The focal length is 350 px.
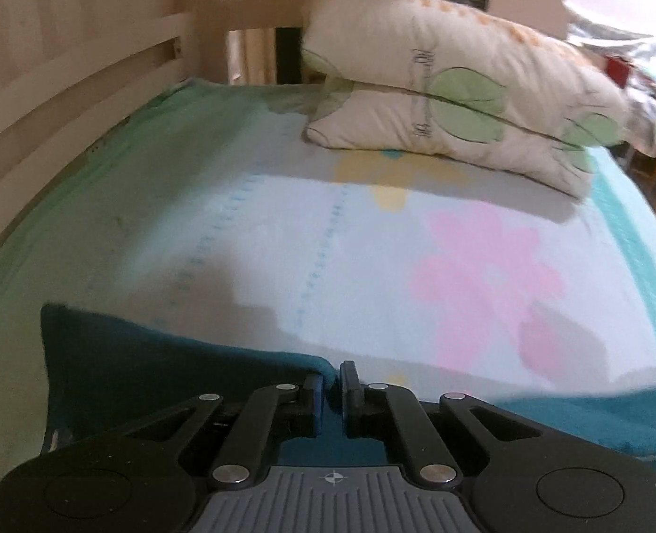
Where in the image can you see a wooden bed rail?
(54, 93)

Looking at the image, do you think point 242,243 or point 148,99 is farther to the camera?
point 148,99

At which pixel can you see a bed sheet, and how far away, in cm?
[360, 239], 41.9 cm

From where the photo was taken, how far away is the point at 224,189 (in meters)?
0.496

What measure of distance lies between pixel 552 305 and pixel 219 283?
1.231ft

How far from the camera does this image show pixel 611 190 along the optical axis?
0.603 meters

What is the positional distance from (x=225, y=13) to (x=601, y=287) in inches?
47.02

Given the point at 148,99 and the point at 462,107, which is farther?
the point at 148,99

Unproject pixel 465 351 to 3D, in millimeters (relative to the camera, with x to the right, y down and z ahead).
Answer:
(130, 78, 309)

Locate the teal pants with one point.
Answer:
(147, 366)

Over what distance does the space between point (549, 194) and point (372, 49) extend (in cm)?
40.3

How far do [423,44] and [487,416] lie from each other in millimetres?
601

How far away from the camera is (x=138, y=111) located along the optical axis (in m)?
0.775

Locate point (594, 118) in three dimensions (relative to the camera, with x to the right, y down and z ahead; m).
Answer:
(0.478, -0.285, 0.468)

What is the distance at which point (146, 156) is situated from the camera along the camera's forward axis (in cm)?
59.6

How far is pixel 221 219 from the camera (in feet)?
1.454

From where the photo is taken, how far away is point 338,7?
0.502 metres

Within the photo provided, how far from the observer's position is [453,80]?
52.1cm

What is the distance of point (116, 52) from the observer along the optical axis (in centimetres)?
60.9

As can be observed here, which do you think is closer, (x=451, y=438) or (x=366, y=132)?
(x=451, y=438)
